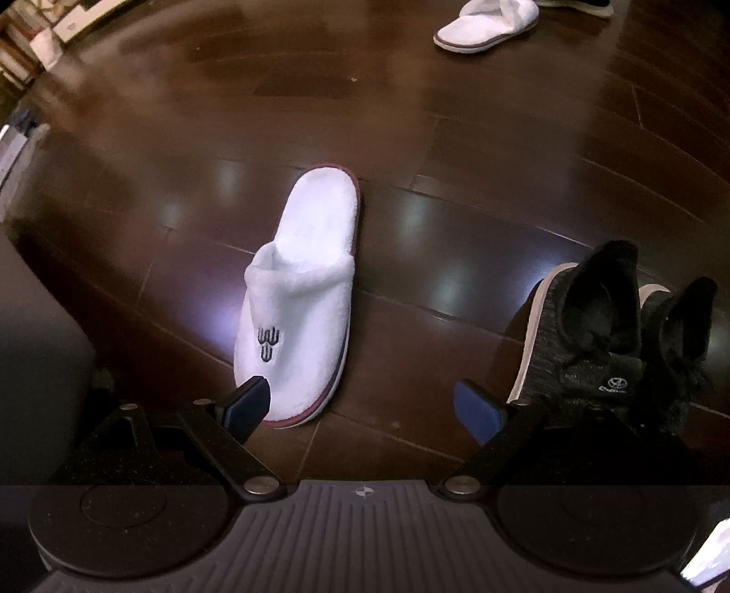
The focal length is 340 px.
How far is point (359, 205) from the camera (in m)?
0.345
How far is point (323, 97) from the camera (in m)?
0.408
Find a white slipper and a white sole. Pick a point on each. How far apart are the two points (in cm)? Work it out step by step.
White slipper: pixel (295, 315), depth ≈ 30.0 cm
White sole: pixel (492, 42), depth ≈ 37.1 cm
Difference in the image plane ≈ 47.9 cm
Depth difference = 37.1 - 30.0 = 7.1 cm
Total distance = √(difference in the image plane² + depth difference²) = √(47.9² + 7.1²) = 48.4 cm
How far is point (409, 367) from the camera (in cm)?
31.0
